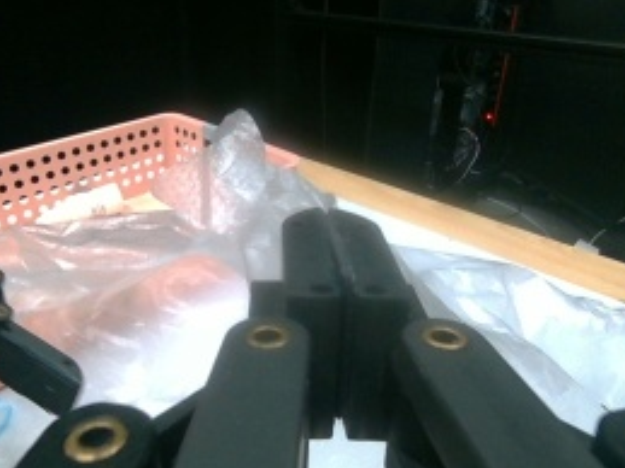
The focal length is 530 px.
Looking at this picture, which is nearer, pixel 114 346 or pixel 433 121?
pixel 114 346

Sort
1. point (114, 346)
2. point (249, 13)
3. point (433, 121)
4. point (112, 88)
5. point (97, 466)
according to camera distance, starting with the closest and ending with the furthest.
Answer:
point (97, 466), point (114, 346), point (112, 88), point (249, 13), point (433, 121)

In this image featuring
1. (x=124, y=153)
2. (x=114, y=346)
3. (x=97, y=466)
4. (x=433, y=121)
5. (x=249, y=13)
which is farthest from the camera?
(x=433, y=121)

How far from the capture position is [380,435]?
8.4 cm

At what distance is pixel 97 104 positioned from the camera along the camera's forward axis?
4.365ft

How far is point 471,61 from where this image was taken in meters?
2.008

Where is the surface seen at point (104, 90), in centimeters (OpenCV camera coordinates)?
(-53.9, -37.3, 133.3)

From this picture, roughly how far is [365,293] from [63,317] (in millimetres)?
297

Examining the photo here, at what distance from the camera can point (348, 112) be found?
59.26 inches

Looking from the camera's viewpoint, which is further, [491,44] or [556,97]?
[556,97]

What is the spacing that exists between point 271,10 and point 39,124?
69.6 cm

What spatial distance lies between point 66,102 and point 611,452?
140.3cm

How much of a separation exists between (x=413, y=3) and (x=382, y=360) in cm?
156.3

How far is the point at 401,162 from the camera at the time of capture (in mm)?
1659

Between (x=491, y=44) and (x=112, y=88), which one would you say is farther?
(x=112, y=88)

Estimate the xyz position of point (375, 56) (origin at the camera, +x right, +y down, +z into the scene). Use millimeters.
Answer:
(162, -461, 1378)

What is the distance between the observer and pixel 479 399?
6.0 centimetres

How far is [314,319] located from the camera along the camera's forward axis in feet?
0.265

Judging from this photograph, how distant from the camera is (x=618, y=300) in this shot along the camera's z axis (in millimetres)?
434

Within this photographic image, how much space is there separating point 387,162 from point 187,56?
2.181ft

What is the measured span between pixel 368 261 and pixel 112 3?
1408 mm

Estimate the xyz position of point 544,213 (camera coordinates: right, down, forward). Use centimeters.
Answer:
(82.8, -7.4, 192.6)

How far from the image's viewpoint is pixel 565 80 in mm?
1787
